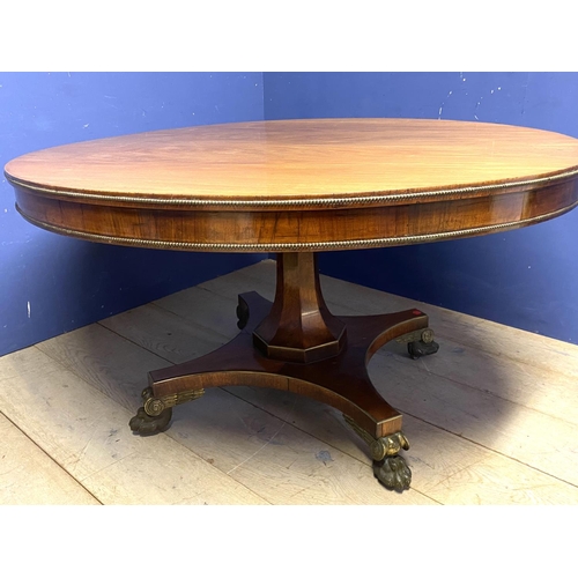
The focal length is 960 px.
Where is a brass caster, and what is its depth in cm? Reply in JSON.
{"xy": [386, 457], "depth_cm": 218.5}
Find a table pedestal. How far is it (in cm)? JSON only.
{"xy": [302, 362], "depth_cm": 242.5}
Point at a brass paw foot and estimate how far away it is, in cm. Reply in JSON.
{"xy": [158, 410], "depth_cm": 237.5}
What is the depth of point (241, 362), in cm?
243.2
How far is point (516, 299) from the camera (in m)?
2.912
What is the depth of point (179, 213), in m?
1.796
